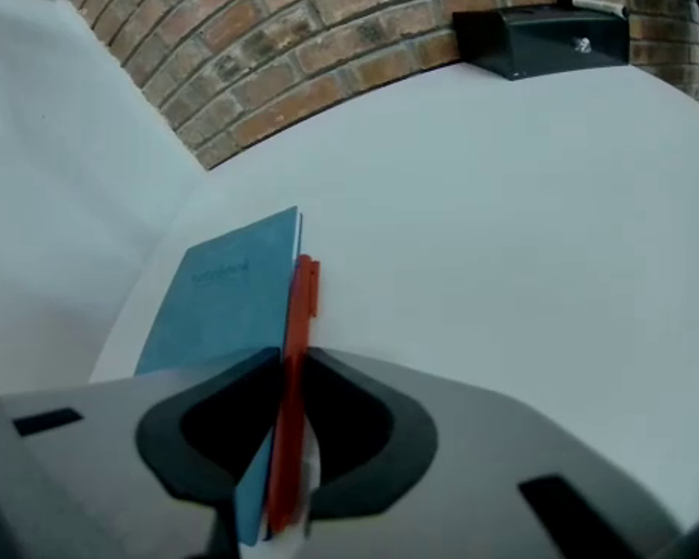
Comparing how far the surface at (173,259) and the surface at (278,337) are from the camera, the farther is the surface at (173,259).
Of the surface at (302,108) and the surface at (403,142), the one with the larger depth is the surface at (302,108).
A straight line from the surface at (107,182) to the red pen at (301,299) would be 38.4 centimeters long.
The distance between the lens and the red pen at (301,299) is 13.3 centimeters.
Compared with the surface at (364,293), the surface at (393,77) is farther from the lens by 16.1 centimeters.
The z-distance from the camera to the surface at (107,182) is 20.7 centimeters.
